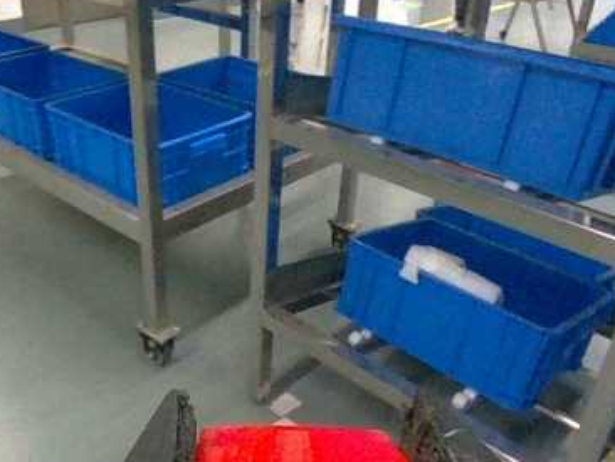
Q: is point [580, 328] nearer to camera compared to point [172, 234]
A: yes
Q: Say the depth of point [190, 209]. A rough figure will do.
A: That's 1.5 m.
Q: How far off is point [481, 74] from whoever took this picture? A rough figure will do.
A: Maybe 1.0 m.
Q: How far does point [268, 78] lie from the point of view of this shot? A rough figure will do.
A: 1.2 m from the camera.
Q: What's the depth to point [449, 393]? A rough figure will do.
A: It's roughly 1.3 m from the lens.
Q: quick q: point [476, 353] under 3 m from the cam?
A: yes
